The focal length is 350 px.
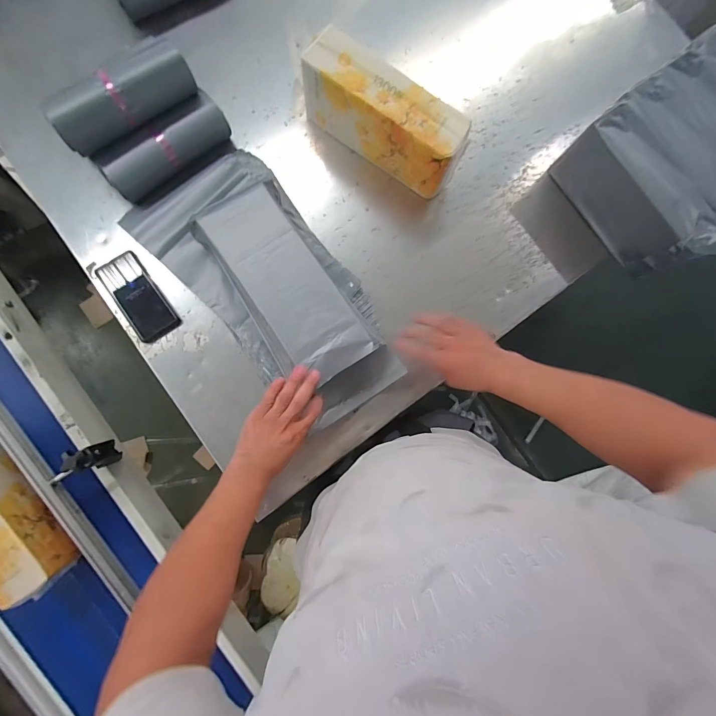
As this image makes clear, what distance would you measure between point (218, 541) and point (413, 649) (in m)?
0.31

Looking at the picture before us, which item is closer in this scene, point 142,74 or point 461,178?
point 142,74

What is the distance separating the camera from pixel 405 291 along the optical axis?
0.71 meters

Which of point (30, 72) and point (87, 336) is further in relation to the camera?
point (87, 336)

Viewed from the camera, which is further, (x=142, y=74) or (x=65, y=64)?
(x=65, y=64)

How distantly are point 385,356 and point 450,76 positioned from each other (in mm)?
651

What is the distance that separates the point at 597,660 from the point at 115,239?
2.748 feet

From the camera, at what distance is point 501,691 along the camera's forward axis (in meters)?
0.17

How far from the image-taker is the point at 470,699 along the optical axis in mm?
173

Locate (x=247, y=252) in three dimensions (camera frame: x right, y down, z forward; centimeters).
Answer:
(-18.1, -17.2, 57.8)

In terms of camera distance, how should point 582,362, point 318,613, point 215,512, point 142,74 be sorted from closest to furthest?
1. point 318,613
2. point 215,512
3. point 142,74
4. point 582,362

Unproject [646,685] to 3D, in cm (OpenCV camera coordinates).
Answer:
(12.5, 14.1, 15.2)

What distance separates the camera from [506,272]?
713mm

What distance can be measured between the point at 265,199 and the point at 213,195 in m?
0.15

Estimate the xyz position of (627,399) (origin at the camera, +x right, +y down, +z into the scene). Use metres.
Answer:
(0.286, 0.044, 0.374)

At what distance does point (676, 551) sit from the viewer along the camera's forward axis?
0.20 metres

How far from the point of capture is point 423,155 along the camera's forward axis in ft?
2.04

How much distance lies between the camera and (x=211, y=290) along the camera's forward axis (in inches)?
25.90

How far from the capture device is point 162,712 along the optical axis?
0.27 meters

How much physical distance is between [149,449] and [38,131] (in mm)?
1108

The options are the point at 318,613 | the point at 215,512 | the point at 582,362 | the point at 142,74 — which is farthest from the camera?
the point at 582,362

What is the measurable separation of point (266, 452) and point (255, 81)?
75.8 cm

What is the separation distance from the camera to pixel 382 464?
413mm
